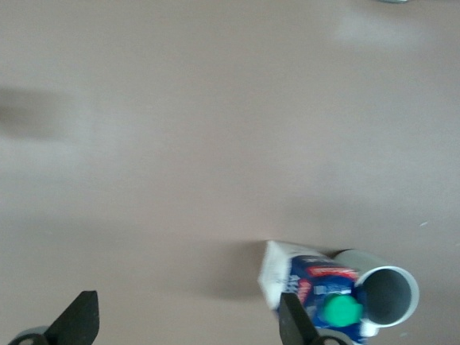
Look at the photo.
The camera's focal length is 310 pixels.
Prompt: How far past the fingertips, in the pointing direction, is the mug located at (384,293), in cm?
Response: 28.1 cm

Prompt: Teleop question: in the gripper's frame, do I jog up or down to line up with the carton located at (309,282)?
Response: down

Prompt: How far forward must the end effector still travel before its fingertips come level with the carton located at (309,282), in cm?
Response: 15.6 cm

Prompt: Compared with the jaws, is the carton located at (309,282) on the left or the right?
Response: right

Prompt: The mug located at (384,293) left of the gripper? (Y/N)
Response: N

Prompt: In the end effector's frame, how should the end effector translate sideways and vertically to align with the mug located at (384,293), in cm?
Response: right by 27.2 cm, down by 11.0 cm

